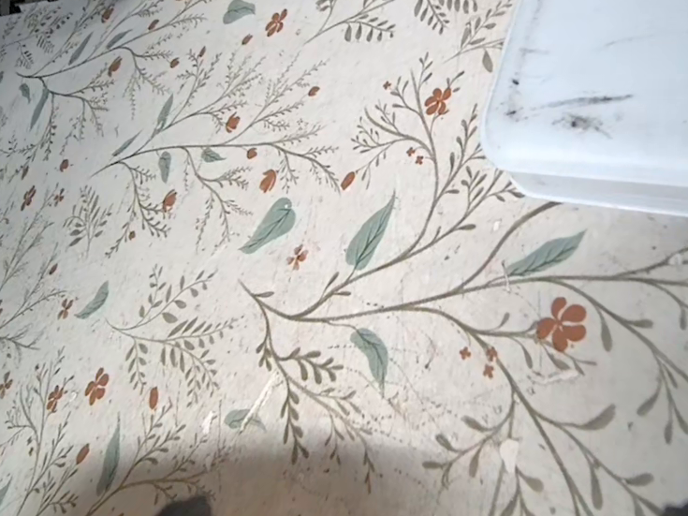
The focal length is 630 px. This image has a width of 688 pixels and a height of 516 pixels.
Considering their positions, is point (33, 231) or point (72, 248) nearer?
point (72, 248)

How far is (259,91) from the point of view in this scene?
345 mm

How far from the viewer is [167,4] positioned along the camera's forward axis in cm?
45.9

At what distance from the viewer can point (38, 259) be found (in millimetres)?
440

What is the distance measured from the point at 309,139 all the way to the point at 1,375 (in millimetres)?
242

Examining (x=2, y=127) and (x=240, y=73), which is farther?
(x=2, y=127)

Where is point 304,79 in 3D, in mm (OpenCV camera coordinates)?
(-19, -87, 322)

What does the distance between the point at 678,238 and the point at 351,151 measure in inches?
5.82

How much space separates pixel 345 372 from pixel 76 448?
0.543ft

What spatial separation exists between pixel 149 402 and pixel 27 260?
187 mm

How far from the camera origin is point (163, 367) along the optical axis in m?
0.32

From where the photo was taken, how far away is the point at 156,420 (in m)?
0.31

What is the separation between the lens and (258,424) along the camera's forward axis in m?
0.26

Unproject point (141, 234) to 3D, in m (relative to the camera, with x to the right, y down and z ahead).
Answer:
(-0.108, -0.015, 0.370)

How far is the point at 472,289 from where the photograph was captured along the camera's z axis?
21.7cm

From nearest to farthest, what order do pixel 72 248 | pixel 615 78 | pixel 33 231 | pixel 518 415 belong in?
1. pixel 615 78
2. pixel 518 415
3. pixel 72 248
4. pixel 33 231

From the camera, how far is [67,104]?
504 millimetres

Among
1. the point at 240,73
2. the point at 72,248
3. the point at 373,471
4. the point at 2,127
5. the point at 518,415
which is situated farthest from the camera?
the point at 2,127

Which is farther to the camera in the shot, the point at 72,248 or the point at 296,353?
the point at 72,248

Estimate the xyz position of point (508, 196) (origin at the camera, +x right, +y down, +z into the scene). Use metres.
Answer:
(0.059, -0.021, 0.218)

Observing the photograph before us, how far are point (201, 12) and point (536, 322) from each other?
32.1cm

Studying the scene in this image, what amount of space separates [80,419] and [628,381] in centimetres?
27.2

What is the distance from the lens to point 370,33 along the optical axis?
29.9cm
